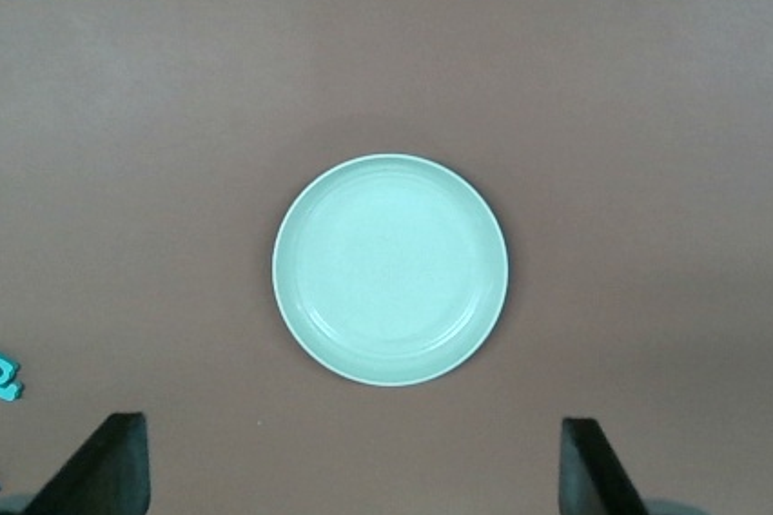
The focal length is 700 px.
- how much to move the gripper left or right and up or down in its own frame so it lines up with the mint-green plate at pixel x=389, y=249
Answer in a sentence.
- The alignment correction needed for the mint-green plate at pixel x=389, y=249 in the tool frame is 1 mm left and 53 mm down.
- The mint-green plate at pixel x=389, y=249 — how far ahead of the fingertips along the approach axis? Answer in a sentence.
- The axial distance from the jaws to the mint-green plate at pixel x=389, y=249 is 444 mm.
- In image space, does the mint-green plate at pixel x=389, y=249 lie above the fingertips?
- Yes.
